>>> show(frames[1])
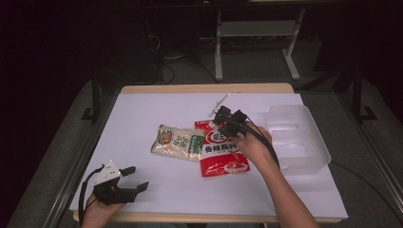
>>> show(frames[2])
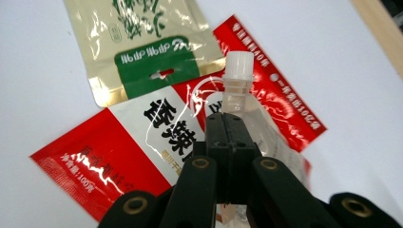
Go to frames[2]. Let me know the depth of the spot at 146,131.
180 mm

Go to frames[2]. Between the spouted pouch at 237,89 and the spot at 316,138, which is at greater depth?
the spot at 316,138

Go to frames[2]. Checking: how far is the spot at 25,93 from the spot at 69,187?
92 mm

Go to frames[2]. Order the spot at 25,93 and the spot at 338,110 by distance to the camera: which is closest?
the spot at 25,93

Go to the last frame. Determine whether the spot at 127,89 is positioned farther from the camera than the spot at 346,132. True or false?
false

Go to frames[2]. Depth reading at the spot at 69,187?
161 mm

